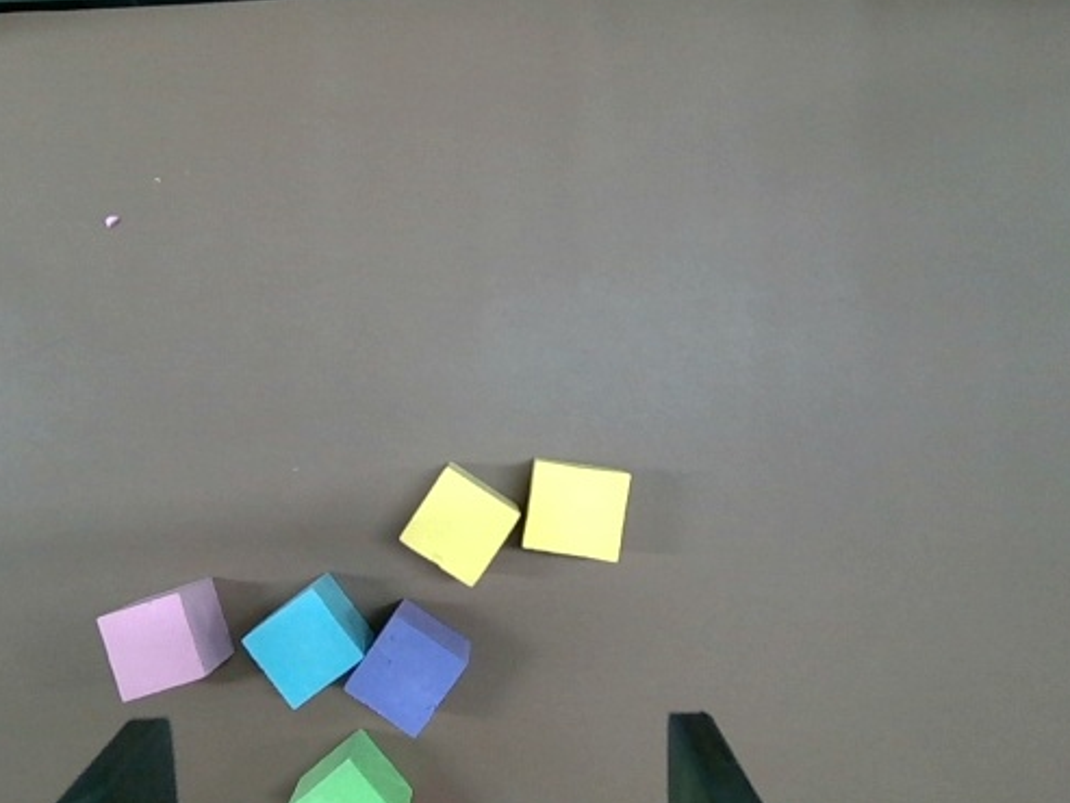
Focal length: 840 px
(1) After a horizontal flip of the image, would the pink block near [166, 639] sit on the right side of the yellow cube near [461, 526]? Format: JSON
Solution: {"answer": "yes"}
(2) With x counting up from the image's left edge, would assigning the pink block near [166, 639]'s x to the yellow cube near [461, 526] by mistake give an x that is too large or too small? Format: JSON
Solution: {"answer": "too small"}
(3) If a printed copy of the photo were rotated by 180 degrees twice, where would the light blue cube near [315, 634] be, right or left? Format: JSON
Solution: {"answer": "left"}
